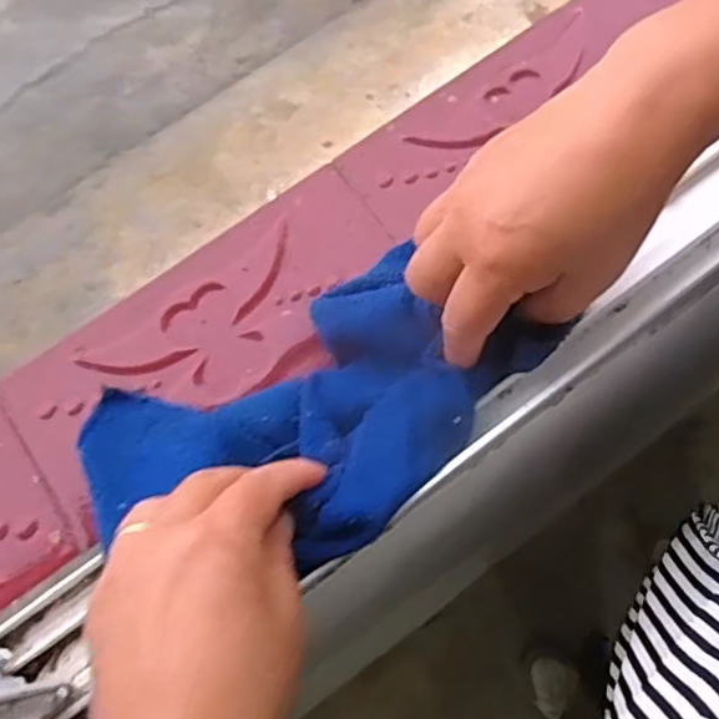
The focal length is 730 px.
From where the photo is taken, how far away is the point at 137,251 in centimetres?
161.2

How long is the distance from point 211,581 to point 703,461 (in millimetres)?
1147

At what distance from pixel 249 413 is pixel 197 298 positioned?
7.7 centimetres

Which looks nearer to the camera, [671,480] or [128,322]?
[128,322]

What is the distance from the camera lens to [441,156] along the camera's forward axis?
1.265 feet

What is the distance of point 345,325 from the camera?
0.345m

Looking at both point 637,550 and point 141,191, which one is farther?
point 141,191

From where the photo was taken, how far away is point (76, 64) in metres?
1.794

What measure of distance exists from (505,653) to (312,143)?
1101mm

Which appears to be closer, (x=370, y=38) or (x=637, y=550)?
(x=637, y=550)

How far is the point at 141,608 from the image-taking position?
242mm

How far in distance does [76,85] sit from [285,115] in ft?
1.691

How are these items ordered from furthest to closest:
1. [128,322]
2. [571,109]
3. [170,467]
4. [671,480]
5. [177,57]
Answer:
[177,57] > [671,480] > [128,322] > [170,467] > [571,109]

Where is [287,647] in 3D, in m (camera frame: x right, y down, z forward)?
(-0.023, 0.097, 0.252)

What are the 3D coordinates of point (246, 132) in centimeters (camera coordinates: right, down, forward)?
(-22.6, -47.7, 161.5)

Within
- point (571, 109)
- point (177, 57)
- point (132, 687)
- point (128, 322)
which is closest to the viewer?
point (132, 687)

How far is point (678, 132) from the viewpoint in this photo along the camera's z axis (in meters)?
0.239

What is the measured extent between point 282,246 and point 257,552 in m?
0.179

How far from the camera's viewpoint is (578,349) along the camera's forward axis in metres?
0.330

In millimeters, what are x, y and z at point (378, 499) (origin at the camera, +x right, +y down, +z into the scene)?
(9, 57, 298)

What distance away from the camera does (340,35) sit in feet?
5.364

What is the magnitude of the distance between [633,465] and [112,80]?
1.431m

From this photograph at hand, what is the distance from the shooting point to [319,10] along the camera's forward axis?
68.97 inches
